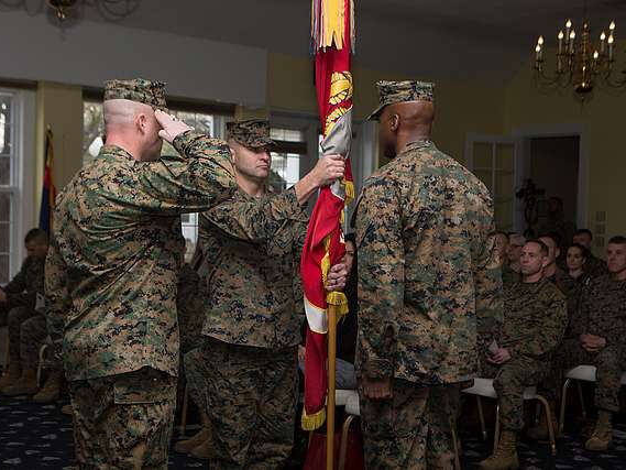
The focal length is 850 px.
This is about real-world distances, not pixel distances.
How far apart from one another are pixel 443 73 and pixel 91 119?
4076mm

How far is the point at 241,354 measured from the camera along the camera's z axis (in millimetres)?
3022

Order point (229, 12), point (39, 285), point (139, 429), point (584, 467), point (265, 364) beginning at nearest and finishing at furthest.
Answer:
point (139, 429) → point (265, 364) → point (584, 467) → point (39, 285) → point (229, 12)

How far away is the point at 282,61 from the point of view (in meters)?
8.18

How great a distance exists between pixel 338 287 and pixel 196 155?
887mm

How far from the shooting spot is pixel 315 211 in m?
2.91

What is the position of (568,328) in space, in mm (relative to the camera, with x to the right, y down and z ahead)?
(1664, 610, 5551)

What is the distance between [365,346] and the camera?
2.60 metres

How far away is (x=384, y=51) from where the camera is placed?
864 cm

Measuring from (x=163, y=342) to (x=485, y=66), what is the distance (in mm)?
8185

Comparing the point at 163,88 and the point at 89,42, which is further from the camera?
the point at 89,42

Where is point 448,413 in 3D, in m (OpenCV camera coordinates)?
(0.44, 0.58, 2.75)

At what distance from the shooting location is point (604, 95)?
9468 millimetres

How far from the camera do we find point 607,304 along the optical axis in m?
5.22

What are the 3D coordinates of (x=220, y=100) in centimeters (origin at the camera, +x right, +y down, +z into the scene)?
(-83, -121, 763)

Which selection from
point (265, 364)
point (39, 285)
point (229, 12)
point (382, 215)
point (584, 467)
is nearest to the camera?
point (382, 215)

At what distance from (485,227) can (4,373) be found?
4.43 metres

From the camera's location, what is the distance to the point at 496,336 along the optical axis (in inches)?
181

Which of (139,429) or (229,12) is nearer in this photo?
(139,429)

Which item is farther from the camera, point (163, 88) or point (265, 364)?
point (265, 364)

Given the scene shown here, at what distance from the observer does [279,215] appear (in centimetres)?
278

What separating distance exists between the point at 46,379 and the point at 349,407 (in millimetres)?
2918

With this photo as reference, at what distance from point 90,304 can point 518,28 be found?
7554mm
